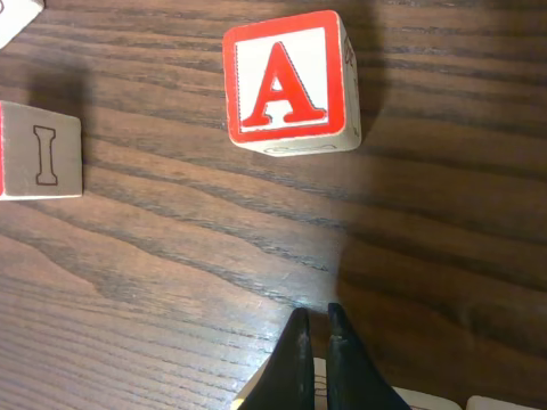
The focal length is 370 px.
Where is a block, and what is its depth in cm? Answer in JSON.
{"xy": [13, 141], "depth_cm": 11.4}
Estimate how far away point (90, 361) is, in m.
0.142
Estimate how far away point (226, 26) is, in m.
0.124
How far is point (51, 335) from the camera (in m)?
0.146
